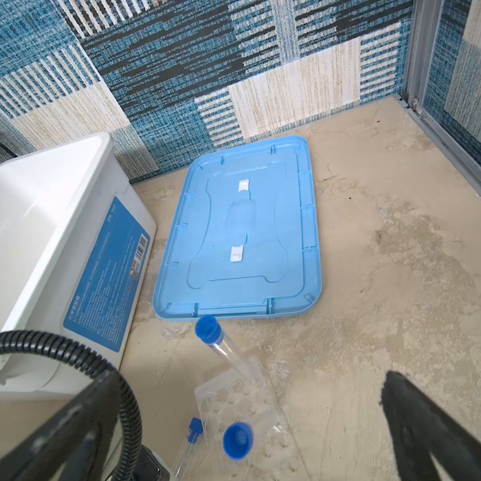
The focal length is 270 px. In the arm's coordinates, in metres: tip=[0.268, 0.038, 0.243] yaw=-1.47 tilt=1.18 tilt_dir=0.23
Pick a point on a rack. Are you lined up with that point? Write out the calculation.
Rack: pixel (236, 412)
Going straight down, the gripper lands at: (317, 445)
Gap right in the image ≈ -0.083 m
Gap up in the image ≈ 0.030 m
Image right, in the arm's axes = (cos(yaw), sin(yaw)) = (cos(-1.47), sin(-1.47)) = (0.101, -0.995)
Image up, in the arm's axes = (-sin(yaw), cos(yaw)) = (0.995, 0.101)
Move = gap right · image right + gap up · image up = -0.083 · (0.101, -0.995) + 0.030 · (0.995, 0.101) = (0.021, 0.086) m
New position = tip + move = (0.268, 0.038) + (0.021, 0.086) = (0.289, 0.124) m
Length of the move = √(0.021² + 0.086²) = 0.089 m
Lined up (within 0.02 m)? 0.089 ≥ 0.02, so no
